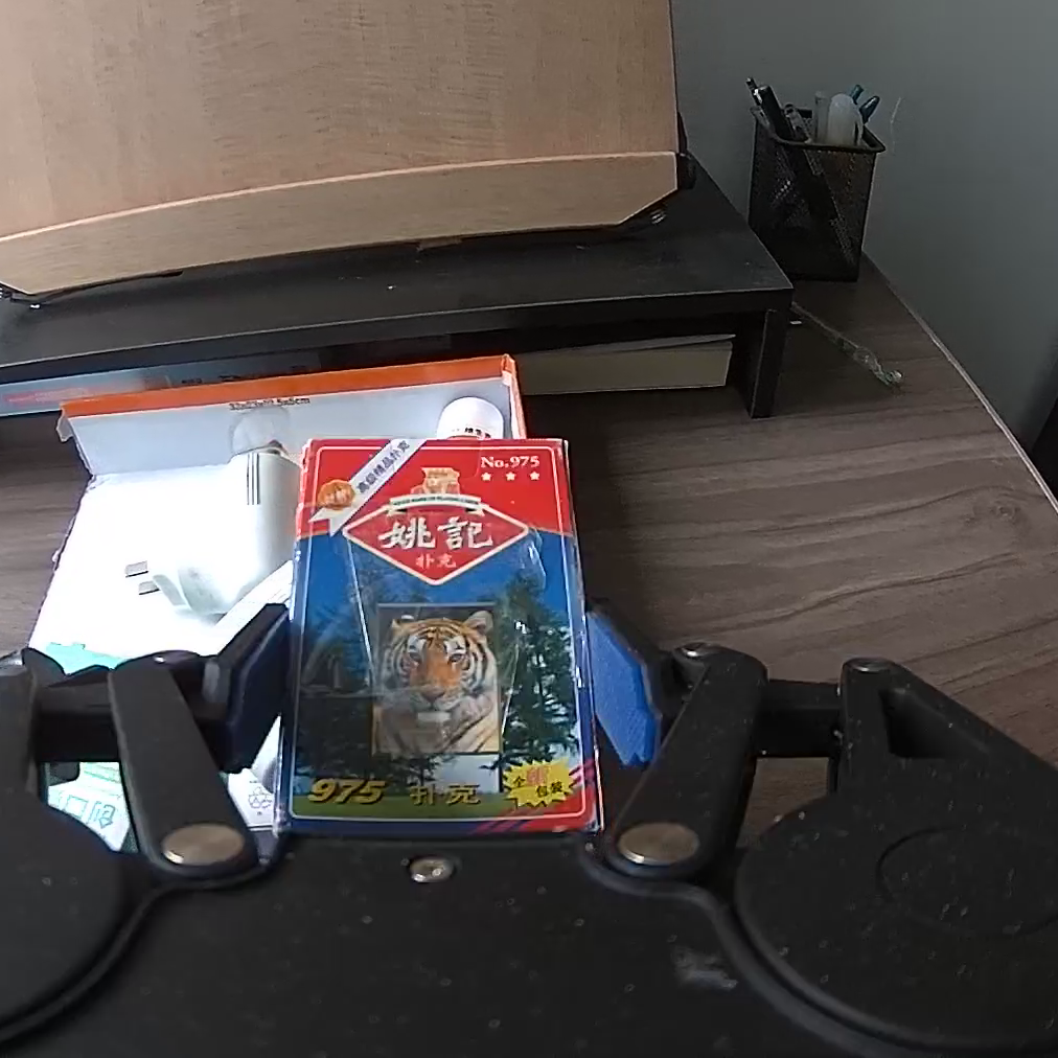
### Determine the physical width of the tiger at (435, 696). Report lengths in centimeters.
2.0 cm.

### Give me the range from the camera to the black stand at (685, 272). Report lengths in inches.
13.6 in.

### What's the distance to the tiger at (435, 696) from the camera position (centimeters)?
12.3 cm.

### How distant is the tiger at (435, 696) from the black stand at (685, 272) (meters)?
0.278 m.

